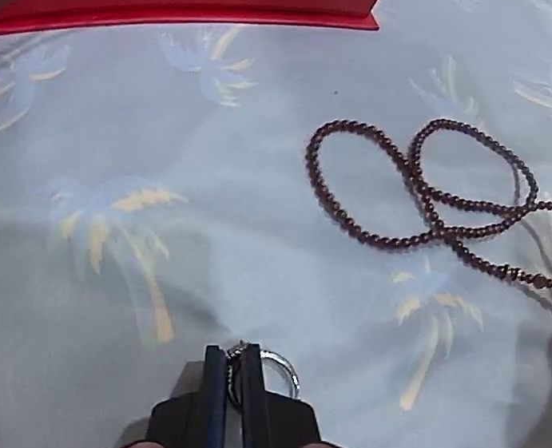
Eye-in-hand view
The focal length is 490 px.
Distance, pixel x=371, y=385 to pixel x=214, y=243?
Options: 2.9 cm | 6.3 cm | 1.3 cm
6.3 cm
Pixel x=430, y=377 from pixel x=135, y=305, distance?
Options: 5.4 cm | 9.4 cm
9.4 cm
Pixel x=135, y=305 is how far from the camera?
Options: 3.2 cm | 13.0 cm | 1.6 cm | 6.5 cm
13.0 cm
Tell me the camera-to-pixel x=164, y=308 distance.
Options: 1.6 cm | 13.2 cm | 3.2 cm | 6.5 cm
13.2 cm
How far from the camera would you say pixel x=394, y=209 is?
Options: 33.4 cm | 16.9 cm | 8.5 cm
16.9 cm
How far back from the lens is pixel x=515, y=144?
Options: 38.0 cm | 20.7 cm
20.7 cm
